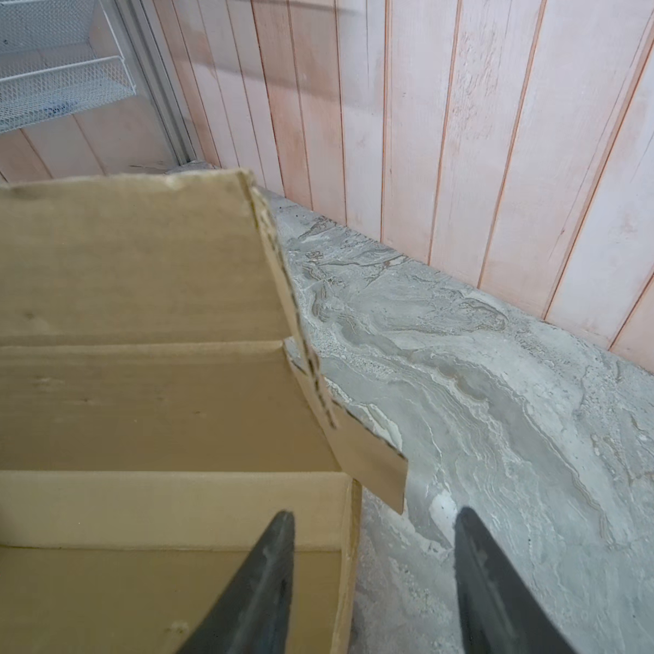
To be level with the box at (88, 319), the gripper must still advance 3 cm.
Aiming the tool tip at the box without moving forward requires 8 cm left and 4 cm up.
